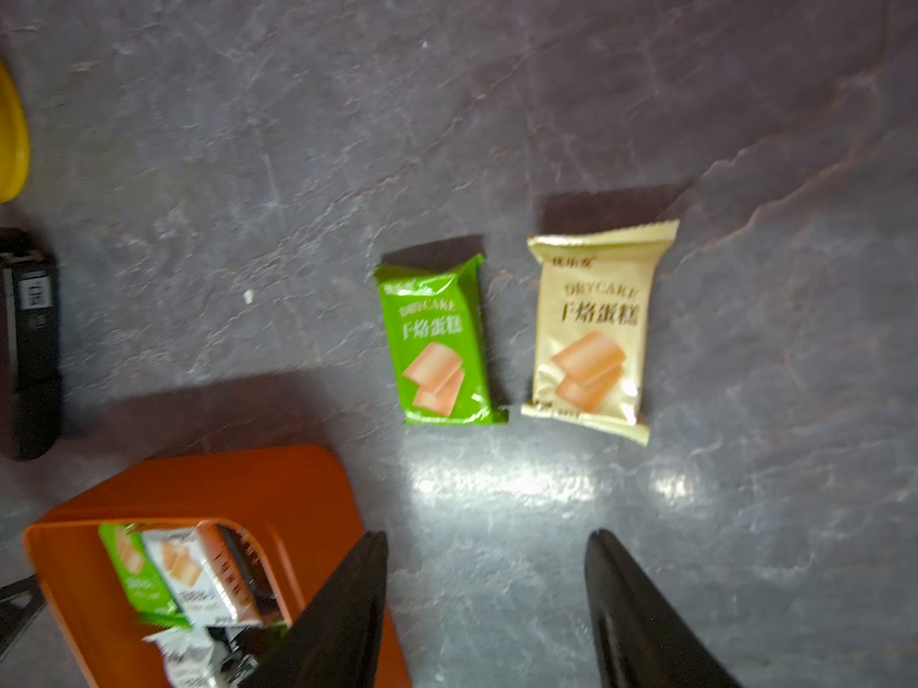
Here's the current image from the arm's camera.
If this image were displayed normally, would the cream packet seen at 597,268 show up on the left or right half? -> right
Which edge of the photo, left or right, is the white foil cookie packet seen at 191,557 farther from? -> right
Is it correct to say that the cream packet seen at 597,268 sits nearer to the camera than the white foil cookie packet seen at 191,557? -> yes
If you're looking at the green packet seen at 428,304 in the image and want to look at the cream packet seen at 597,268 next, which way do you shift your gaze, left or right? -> right
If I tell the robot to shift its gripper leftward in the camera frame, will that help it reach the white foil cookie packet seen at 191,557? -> yes
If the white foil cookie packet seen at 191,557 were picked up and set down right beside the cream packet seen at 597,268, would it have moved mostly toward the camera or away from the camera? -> toward the camera
